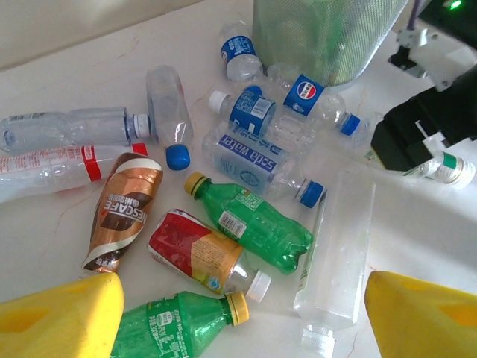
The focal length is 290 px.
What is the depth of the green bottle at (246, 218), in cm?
33.5
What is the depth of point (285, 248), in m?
0.310
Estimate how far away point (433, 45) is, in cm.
26.7
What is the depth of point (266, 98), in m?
0.411
